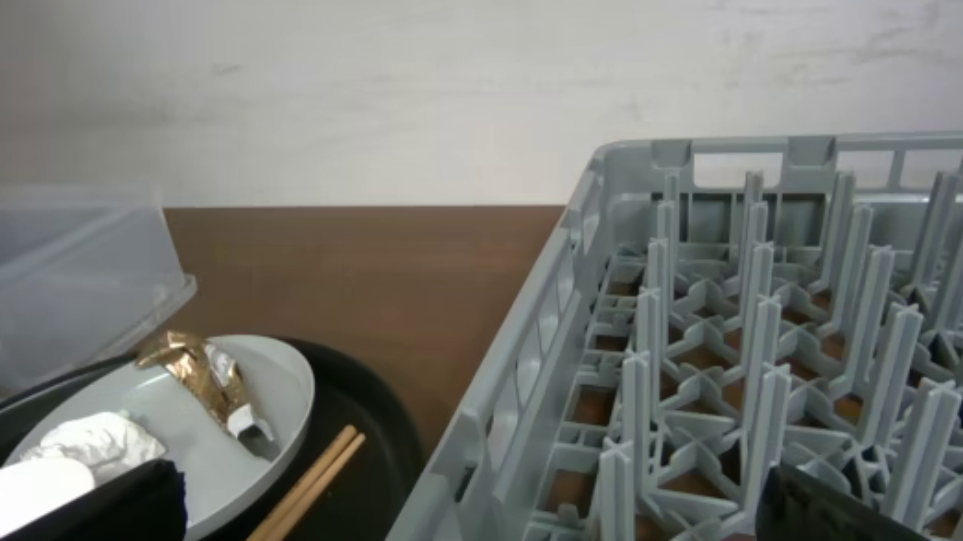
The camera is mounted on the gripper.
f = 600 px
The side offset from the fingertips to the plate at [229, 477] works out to 13.8 centimetres left.
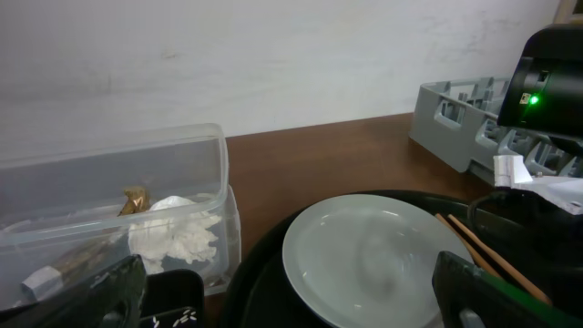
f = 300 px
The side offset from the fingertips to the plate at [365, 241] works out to 8.4 centimetres right.
